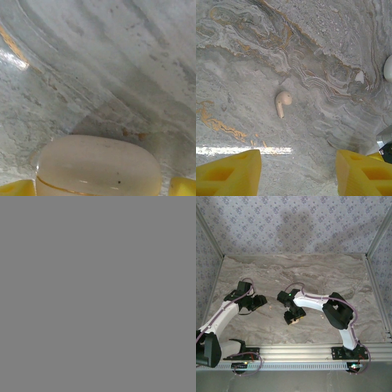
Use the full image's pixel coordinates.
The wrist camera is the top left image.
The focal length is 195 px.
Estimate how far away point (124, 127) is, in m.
0.09
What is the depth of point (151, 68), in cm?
7.2
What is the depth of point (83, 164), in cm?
7.2
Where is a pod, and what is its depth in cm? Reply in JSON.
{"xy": [99, 169], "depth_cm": 7.3}
